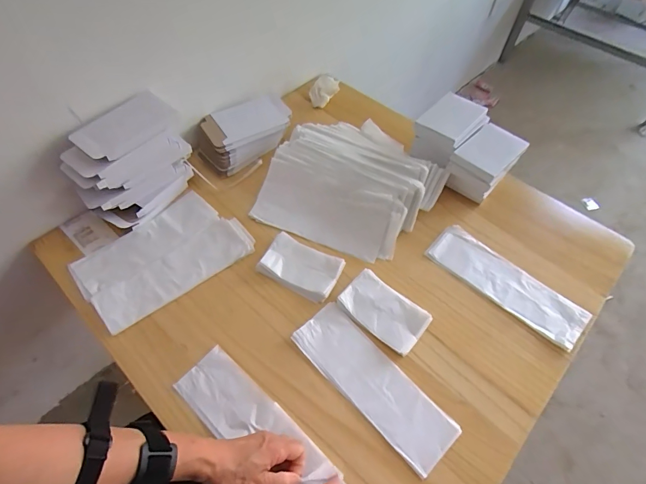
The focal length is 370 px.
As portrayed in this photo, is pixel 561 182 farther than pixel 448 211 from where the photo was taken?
Yes

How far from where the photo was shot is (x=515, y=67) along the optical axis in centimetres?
164.2

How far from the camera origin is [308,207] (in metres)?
0.682

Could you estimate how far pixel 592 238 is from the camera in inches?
26.75

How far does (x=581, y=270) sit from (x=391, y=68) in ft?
3.350

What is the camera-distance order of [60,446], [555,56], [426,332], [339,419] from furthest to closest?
[555,56] → [426,332] → [339,419] → [60,446]

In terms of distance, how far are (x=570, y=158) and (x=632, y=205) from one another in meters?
0.248

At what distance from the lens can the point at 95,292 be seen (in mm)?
573

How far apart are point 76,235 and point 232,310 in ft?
1.051

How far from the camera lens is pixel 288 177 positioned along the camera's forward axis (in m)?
0.696

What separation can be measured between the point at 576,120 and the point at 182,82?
4.900 feet

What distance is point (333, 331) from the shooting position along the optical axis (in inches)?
22.10

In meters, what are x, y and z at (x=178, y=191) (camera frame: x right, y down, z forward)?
(-0.275, -0.095, 0.691)

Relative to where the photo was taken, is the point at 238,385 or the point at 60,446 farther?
the point at 238,385

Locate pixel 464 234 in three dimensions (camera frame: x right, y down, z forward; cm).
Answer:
(24.9, -1.4, 67.1)

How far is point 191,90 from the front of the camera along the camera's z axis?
663 millimetres

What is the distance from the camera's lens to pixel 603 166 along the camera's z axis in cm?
135.8

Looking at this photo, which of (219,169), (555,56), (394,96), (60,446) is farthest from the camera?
(555,56)

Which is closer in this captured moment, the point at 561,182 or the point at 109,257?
the point at 109,257

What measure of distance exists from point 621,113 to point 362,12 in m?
1.141

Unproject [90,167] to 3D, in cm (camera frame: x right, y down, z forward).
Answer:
(-35.1, -11.2, 54.3)

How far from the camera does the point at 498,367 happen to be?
55.2 cm

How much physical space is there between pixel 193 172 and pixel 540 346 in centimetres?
65.5
